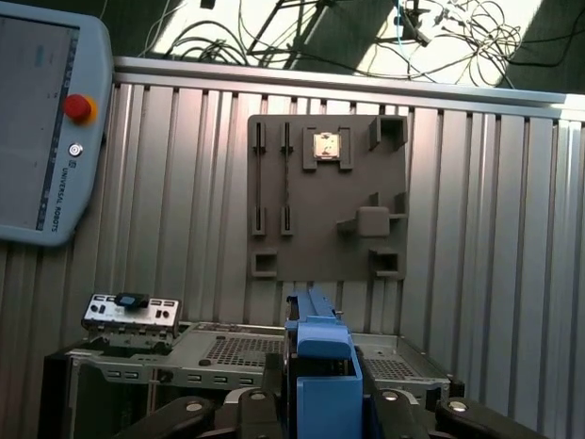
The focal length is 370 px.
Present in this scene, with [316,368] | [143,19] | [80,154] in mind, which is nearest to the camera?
[316,368]

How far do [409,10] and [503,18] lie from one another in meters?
0.363

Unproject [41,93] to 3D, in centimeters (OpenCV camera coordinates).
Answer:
(-31.7, -15.9, 46.8)

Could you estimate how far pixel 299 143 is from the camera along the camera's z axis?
1.601 feet

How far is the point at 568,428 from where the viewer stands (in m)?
0.485

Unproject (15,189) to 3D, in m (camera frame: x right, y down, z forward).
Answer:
(-0.346, -0.037, 0.460)

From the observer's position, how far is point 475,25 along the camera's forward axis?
139.7 cm

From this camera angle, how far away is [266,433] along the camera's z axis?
88mm

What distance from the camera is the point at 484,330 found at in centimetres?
49.0

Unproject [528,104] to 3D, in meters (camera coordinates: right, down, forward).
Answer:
(0.325, -0.159, 0.510)

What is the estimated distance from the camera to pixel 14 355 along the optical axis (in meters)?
0.478

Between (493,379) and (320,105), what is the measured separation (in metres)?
0.433

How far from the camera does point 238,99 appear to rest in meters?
0.505

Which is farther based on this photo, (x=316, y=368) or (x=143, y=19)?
(x=143, y=19)

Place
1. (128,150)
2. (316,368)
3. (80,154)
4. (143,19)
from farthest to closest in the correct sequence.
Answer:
(143,19) > (128,150) > (80,154) > (316,368)

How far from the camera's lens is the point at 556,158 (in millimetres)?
506

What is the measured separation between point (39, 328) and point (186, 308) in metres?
0.194

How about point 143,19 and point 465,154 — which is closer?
point 465,154

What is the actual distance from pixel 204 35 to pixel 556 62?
131.8 cm

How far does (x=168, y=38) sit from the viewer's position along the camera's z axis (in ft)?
4.524

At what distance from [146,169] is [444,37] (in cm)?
133.0

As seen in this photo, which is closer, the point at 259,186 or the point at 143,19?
the point at 259,186

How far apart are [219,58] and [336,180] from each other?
3.575ft
